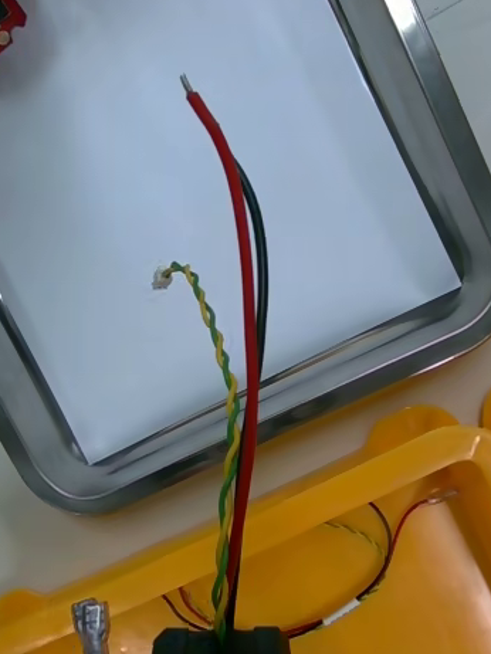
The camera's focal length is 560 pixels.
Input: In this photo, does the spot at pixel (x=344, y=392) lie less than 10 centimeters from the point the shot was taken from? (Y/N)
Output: N
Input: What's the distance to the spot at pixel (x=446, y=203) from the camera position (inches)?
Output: 10.5 inches
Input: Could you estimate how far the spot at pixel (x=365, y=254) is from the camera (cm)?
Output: 28.0 centimeters
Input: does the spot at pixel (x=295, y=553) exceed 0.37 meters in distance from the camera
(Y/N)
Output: N
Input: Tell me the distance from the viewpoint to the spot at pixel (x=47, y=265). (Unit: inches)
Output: 11.4 inches
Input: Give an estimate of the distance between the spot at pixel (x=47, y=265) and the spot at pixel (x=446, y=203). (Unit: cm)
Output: 19.7 centimeters
